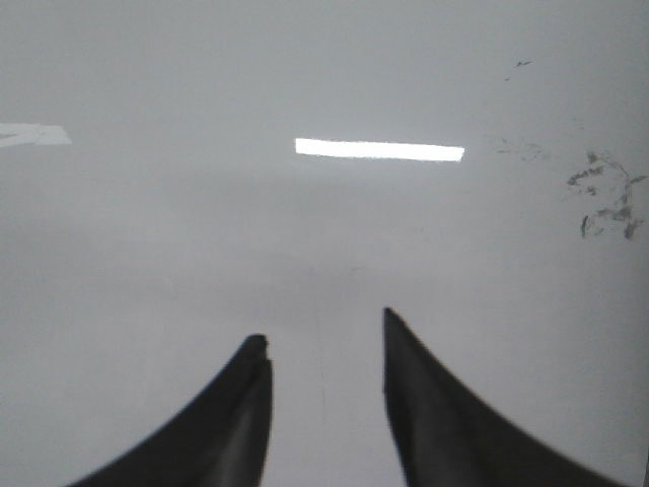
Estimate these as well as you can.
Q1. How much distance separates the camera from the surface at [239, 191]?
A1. 0.354 metres

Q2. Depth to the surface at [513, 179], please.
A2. 0.346 metres

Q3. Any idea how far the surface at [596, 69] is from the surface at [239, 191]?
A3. 0.258 metres

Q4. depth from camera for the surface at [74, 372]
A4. 0.373 metres

